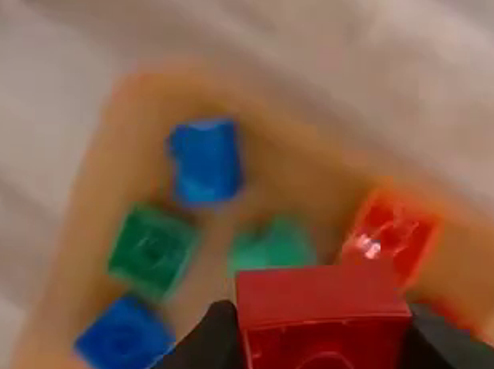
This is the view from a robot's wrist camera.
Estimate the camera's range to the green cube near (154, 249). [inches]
9.0 inches.
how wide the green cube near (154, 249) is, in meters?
0.032 meters.
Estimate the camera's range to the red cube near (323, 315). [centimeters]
9.1 centimeters.
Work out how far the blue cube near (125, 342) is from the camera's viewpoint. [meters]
0.237 meters.
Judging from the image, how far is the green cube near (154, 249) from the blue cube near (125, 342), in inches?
1.8 inches.
